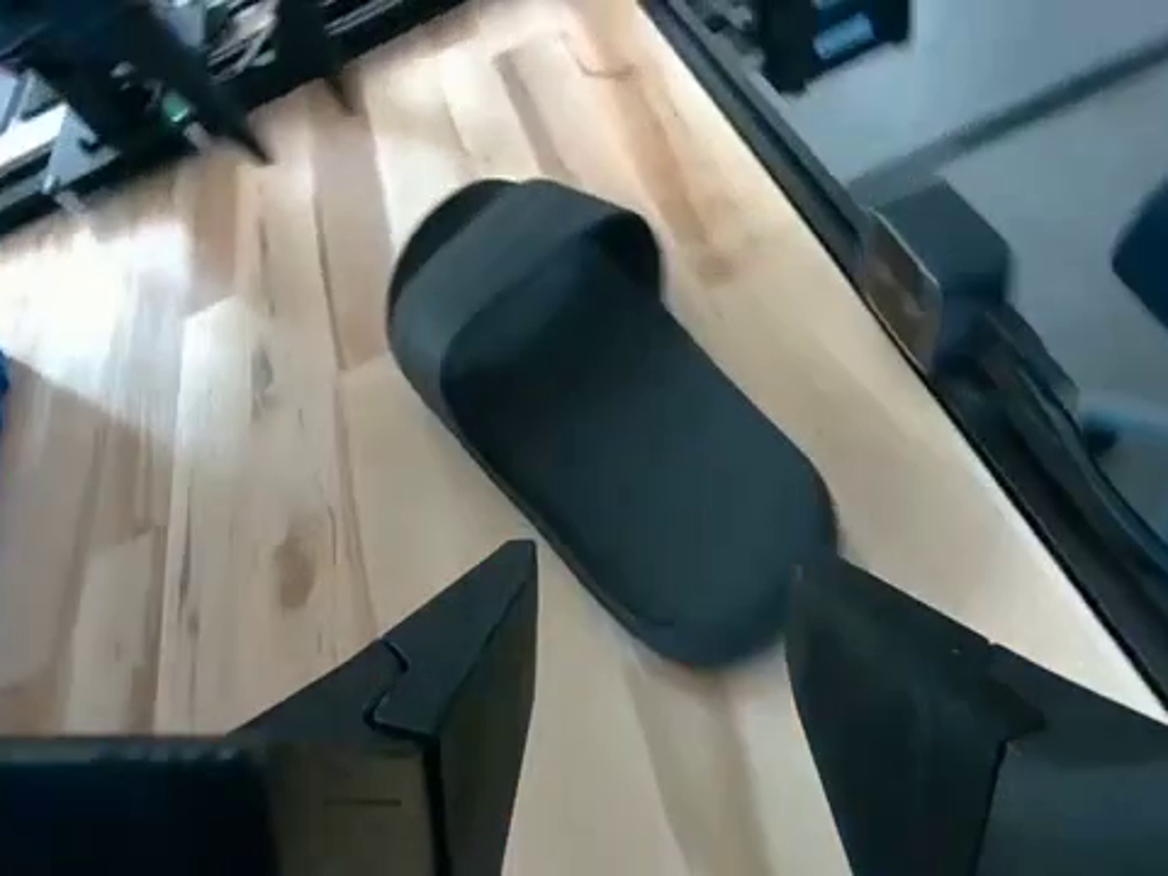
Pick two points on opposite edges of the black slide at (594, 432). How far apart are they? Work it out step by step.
Real size ≈ 8.6 cm
Opposite edges: (514, 502), (696, 344)
Apparent size = sqrt((696 - 514)^2 + (502 - 344)^2) = 241 px
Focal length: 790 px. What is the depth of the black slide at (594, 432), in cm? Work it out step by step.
Distance from the camera = focal length * real size / apparent size = 790 * 8.6 / 241 = 28.2 cm
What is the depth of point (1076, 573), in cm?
22.5
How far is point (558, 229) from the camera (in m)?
0.30
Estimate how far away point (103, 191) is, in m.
0.57
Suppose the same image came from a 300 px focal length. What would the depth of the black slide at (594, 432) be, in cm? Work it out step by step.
Distance from the camera = focal length * real size / apparent size = 300 * 8.6 / 241 = 10.7 cm
